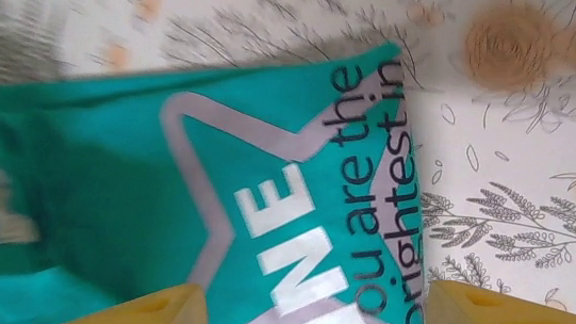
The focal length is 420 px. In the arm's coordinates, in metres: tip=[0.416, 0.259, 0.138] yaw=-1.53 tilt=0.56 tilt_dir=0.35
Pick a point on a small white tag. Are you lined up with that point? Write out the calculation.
Small white tag: at (6, 226)
Spot straight below the gripper: (351, 246)
Error right in the picture ≈ -0.144 m
Error up in the picture ≈ 0.010 m
Picture right, in the arm's axes = (cos(yaw), sin(yaw)) = (cos(-1.53), sin(-1.53)) = (0.041, -0.999)
Picture up, in the arm's axes = (-sin(yaw), cos(yaw)) = (0.999, 0.041)
Move = error right × picture right + error up × picture up = -0.144 × (0.041, -0.999) + 0.010 × (0.999, 0.041) = (0.004, 0.144) m
New position = tip + move = (0.416, 0.259) + (0.004, 0.144) = (0.420, 0.403) m
Distance to move = √(0.004² + 0.144²) = 0.144 m
Lined up (within 0.02 m)? 0.144 ≥ 0.02, so no
